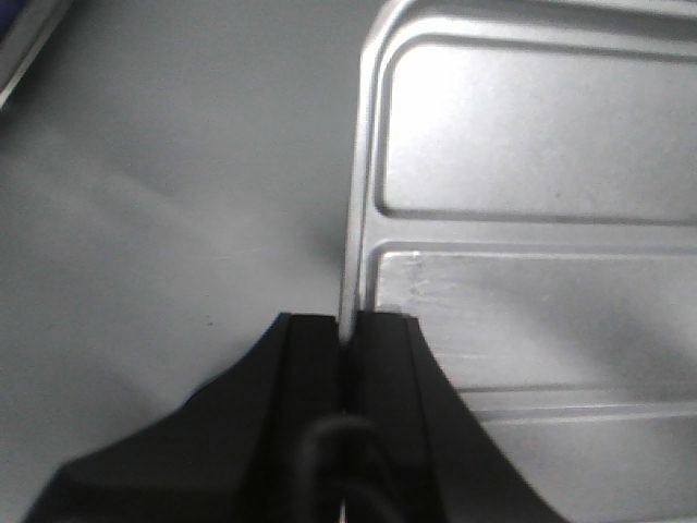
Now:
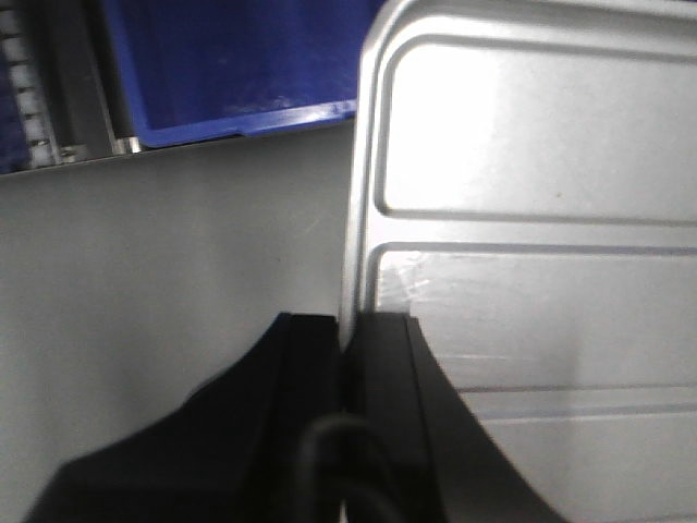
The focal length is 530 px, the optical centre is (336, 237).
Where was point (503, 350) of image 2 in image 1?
[500, 347]
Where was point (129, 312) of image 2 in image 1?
[128, 312]
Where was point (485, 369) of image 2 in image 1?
[481, 367]
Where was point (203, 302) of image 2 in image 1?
[202, 302]
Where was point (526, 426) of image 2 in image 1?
[522, 423]
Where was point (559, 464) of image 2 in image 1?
[555, 461]
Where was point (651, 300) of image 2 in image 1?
[646, 298]
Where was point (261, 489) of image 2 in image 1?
on the gripper
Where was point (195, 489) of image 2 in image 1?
on the gripper
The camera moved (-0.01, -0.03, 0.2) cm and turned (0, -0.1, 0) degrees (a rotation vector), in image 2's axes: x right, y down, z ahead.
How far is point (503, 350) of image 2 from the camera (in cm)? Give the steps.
Match in image 1: (500, 347)
Lens distortion: small
Corrected for the turn = (500, 347) rotated by (0, 0.1, 0) degrees = (501, 347)
Shift in y = 347 − 350 = -3 px, too small to triangulate
Depth ≈ 14.4 cm
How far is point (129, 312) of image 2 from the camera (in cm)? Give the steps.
Match in image 1: (128, 312)
Lens distortion: small
Corrected for the turn = (128, 312) rotated by (0, 0.1, 0) degrees = (129, 312)
Shift in x = 129 − 129 = 0 px, too small to triangulate
Depth ≈ 94.8 cm
